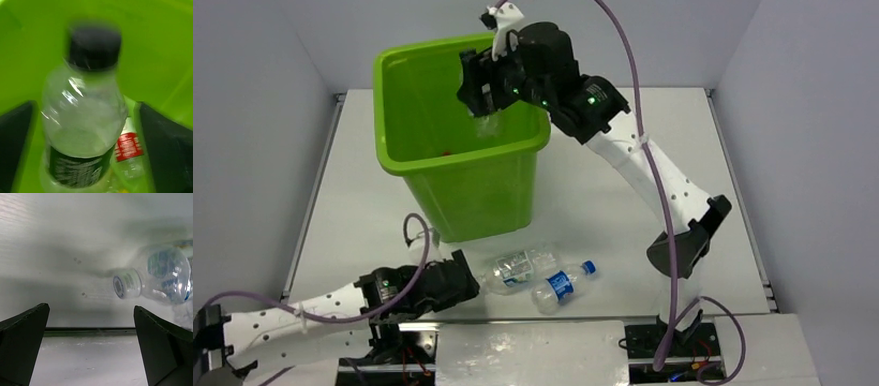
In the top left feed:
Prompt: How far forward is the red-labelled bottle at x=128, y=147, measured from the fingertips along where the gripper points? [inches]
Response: 3.5

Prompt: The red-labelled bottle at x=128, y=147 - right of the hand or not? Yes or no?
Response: Yes

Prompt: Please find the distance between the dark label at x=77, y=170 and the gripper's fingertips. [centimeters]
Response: 6.9

